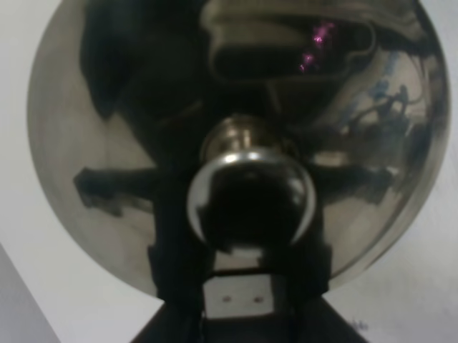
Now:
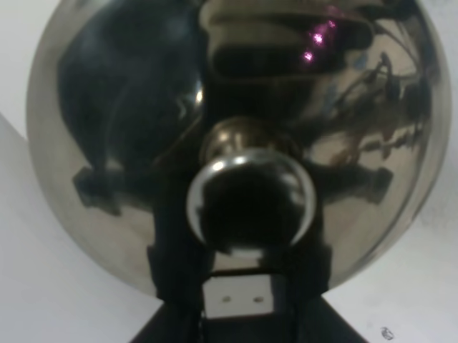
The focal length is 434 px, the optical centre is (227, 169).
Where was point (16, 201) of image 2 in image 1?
out of view
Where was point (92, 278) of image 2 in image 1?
out of view
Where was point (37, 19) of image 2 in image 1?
out of view
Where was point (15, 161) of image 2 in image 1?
out of view
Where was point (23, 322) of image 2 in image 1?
out of view
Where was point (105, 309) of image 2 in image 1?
out of view
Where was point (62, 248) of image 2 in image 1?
out of view
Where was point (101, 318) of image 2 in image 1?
out of view
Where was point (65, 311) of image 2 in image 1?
out of view
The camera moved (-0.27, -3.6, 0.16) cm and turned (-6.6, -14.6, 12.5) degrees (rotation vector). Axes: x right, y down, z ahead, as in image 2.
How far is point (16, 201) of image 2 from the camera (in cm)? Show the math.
Match in image 1: out of view, so can't triangulate
Depth ≈ 42.7 cm
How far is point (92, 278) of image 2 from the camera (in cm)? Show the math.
Match in image 1: out of view, so can't triangulate
Depth ≈ 45.0 cm
